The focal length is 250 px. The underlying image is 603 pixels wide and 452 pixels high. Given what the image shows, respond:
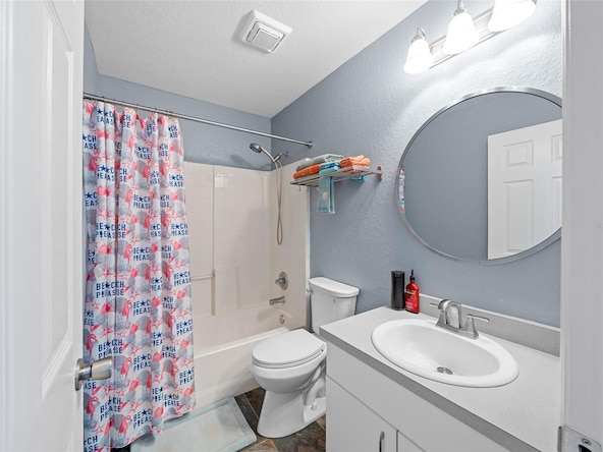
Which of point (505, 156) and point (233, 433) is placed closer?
point (505, 156)

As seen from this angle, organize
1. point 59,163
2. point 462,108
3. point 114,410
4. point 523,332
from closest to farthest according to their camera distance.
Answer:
point 59,163 → point 523,332 → point 462,108 → point 114,410

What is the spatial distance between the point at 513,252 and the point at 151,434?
6.91 feet

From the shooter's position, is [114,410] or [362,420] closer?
[362,420]

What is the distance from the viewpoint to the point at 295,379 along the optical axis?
1.37 metres

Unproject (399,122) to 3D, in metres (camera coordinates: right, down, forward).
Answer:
(0.56, -0.58, 1.39)

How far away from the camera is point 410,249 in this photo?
1336 millimetres

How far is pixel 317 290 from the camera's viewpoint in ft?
5.79

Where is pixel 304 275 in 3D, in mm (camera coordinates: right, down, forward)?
(26, 399, 2026)

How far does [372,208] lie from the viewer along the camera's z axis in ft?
5.10

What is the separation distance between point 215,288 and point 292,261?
768mm

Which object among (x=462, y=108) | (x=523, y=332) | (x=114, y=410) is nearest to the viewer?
(x=523, y=332)

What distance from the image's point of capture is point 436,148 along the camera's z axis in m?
1.22

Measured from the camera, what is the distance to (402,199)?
1371 millimetres

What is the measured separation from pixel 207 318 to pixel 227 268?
0.47 m

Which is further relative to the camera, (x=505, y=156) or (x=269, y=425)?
(x=269, y=425)

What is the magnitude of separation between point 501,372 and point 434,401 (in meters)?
0.25

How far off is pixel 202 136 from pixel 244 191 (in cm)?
62

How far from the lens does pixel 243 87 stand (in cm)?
206

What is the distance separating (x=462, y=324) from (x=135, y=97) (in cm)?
267

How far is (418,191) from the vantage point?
131 cm

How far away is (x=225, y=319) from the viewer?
2329 mm

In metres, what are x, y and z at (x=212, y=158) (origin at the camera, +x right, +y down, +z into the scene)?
(-0.83, -0.64, 2.38)
